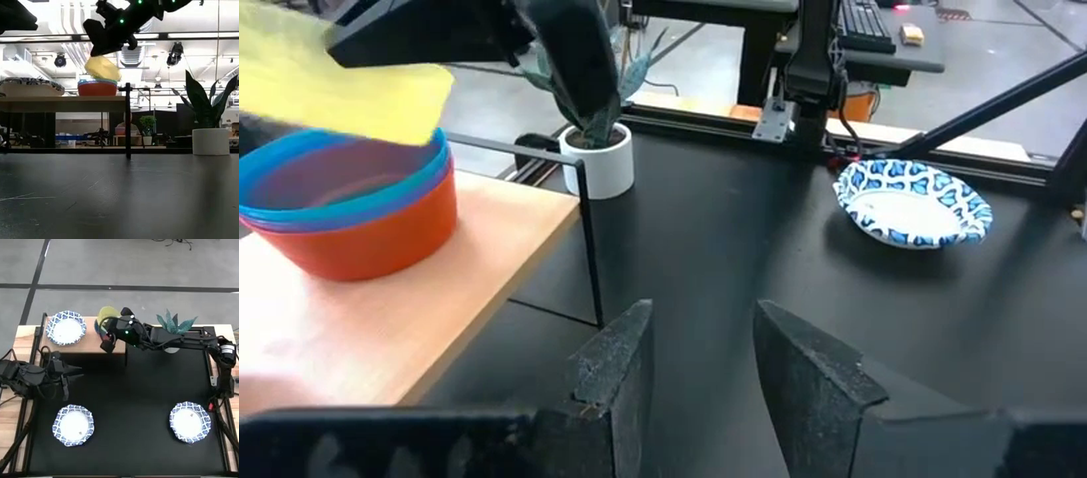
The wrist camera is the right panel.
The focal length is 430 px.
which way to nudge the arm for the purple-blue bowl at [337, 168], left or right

Left, that's it.

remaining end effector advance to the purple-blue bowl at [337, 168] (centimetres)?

20.0 cm from the fingertips.

